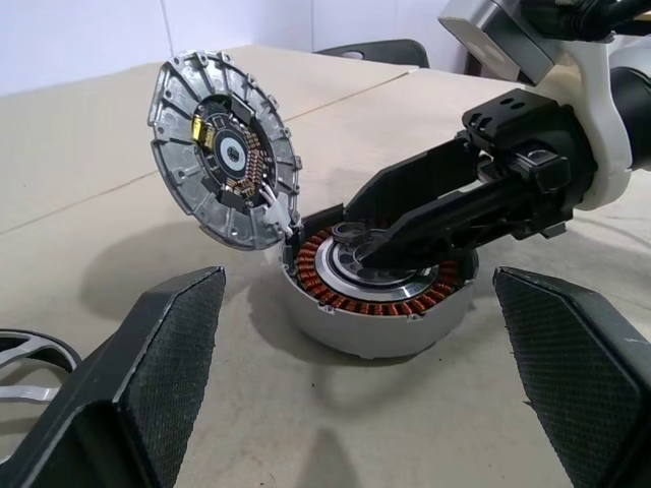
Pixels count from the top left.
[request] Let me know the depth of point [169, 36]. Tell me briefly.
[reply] Point [169, 36] lies at roughly 70.1 centimeters from the camera.
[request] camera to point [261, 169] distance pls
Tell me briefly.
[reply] Point [261, 169] appears at a camera distance of 19.9 centimeters.
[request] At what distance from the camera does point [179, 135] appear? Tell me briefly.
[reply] In this image, the depth of point [179, 135] is roughly 15.2 centimeters.
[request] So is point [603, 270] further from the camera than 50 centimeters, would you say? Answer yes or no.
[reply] no
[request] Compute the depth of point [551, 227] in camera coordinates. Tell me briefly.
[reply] In camera coordinates, point [551, 227] has a depth of 17.6 centimeters.
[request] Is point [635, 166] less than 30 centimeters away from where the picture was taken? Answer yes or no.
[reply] yes
